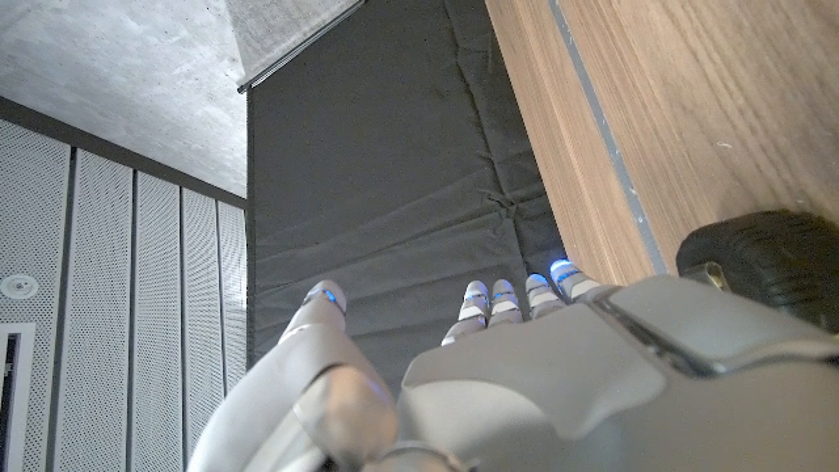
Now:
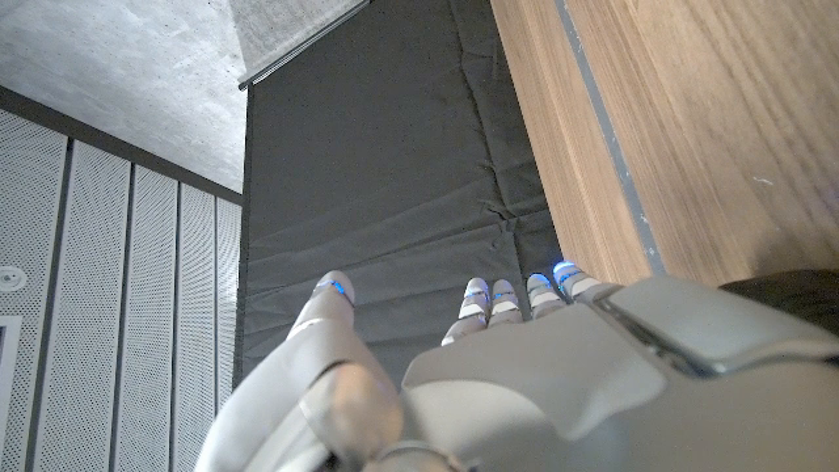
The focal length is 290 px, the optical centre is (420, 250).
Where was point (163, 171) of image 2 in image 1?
[164, 176]
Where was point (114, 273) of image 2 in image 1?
[121, 278]
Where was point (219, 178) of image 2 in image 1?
[220, 182]
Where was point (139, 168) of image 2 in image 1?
[141, 174]
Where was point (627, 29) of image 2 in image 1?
[612, 22]
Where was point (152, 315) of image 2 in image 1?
[160, 318]
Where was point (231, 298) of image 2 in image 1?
[237, 296]
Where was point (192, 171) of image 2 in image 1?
[192, 175]
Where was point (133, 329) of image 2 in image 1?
[142, 333]
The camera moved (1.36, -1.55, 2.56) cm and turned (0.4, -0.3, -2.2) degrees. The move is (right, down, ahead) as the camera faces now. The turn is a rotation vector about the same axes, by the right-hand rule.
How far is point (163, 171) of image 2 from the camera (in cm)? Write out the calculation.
Same point in image 1: (164, 176)
Lens distortion: small
Without the rotation = (164, 176) rotated by (-0.4, 0.3, 2.2) degrees = (170, 169)
Disparity in x = 170 - 163 = 7 px, too small to triangulate
Depth by eye ~ 141.0 cm
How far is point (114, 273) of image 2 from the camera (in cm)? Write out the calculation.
Same point in image 1: (121, 278)
Lens distortion: small
Without the rotation = (121, 278) rotated by (-0.4, 0.3, 2.2) degrees = (123, 268)
Disparity in x = 123 - 114 = 9 px, too small to triangulate
Depth by eye ~ 116.4 cm
